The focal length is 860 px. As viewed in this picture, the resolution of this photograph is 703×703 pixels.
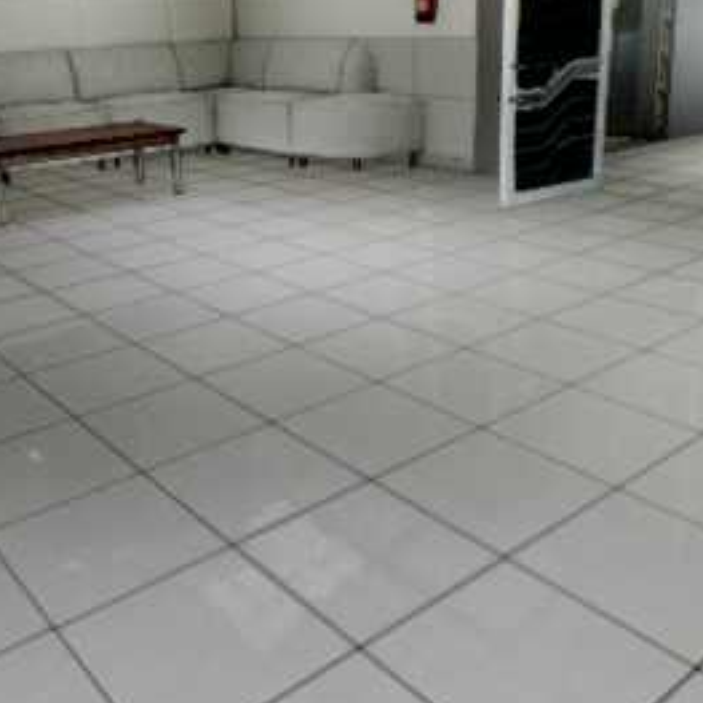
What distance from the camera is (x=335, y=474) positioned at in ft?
8.81

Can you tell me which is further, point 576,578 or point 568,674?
point 576,578

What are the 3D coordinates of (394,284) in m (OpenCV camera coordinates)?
(0.21, -0.37, 4.41)

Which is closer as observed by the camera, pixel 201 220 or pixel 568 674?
pixel 568 674

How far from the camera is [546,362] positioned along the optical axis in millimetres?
3471

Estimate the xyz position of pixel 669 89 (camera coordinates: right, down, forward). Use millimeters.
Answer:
(3026, -2553, 8207)

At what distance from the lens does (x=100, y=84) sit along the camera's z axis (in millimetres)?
7998

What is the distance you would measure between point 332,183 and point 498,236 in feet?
6.90

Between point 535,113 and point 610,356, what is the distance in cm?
291

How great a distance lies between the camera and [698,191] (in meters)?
6.35

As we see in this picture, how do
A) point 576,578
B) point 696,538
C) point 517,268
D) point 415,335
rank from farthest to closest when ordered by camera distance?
point 517,268, point 415,335, point 696,538, point 576,578

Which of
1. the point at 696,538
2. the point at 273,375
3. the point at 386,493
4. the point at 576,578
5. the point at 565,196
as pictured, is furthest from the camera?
the point at 565,196

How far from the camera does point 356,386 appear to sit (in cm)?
327

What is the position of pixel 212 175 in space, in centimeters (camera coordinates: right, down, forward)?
(-125, -160, 742)

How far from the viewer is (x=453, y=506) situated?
2526 millimetres

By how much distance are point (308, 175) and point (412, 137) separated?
3.18 ft

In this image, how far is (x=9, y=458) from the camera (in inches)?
109

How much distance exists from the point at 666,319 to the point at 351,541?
2.16m

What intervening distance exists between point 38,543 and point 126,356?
1.31 meters

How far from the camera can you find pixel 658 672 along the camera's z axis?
1.95 m

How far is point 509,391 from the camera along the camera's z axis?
3.22 m

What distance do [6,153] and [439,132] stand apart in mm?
3668

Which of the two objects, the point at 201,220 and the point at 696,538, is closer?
the point at 696,538
